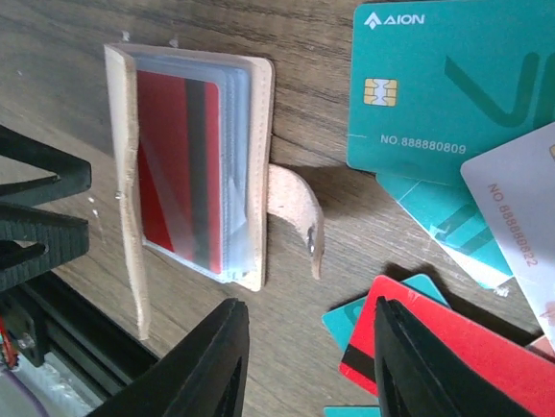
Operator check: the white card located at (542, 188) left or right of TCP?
right

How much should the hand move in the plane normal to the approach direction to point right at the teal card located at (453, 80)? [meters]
0.042 m right, then 0.053 m up

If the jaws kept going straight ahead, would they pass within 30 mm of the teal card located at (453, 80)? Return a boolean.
false

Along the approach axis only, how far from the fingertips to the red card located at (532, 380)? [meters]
0.011 m

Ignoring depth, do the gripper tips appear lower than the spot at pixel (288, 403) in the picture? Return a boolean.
false

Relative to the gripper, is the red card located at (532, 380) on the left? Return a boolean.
false

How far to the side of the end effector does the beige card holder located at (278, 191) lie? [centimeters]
1.3 cm left

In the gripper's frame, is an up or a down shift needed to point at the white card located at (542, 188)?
up

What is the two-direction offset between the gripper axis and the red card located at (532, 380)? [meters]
0.072 m right, then 0.036 m down

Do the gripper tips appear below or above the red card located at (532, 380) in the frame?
above

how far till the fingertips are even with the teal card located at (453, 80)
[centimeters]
4.2 cm

